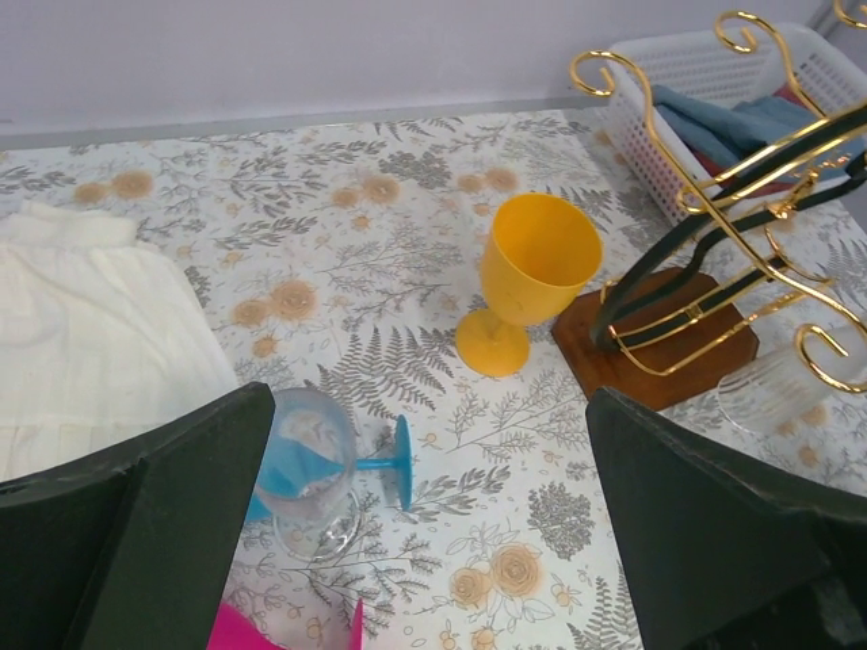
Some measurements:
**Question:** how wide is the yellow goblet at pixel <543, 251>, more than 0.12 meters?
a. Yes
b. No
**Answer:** b.

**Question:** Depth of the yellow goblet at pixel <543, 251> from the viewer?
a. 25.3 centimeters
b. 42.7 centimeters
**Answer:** b.

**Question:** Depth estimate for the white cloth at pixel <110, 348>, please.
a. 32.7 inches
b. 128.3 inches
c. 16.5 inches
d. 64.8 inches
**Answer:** c.

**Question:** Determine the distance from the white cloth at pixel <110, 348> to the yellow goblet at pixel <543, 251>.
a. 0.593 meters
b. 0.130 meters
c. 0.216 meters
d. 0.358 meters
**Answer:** d.

